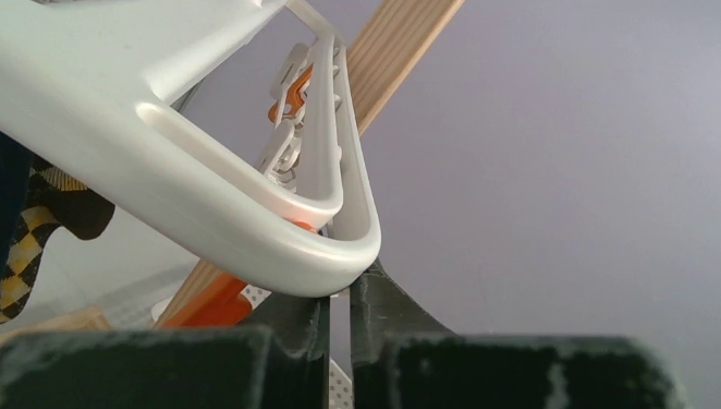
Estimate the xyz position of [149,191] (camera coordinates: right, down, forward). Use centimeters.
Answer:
(-4.0, -0.3, 8.8)

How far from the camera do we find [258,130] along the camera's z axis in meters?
0.794

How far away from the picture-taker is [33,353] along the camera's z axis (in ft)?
0.109

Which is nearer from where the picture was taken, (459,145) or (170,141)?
(170,141)

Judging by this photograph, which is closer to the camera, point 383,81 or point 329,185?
point 329,185

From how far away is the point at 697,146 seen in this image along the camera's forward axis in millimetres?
618

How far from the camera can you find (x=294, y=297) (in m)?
0.094

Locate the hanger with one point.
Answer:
(101, 88)

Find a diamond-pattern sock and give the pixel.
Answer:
(32,224)

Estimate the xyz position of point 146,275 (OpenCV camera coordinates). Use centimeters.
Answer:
(-31.8, 10.5, 68.8)

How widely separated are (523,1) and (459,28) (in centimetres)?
9.2

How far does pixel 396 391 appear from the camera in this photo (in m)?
0.033

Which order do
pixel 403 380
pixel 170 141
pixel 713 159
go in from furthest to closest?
pixel 713 159 → pixel 170 141 → pixel 403 380

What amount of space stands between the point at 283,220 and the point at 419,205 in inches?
25.64

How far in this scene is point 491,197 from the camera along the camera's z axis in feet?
2.317

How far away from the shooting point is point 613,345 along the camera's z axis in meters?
0.034

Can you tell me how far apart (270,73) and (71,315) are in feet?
1.493

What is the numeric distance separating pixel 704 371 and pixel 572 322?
0.182 meters

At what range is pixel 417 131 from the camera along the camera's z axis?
71.6cm
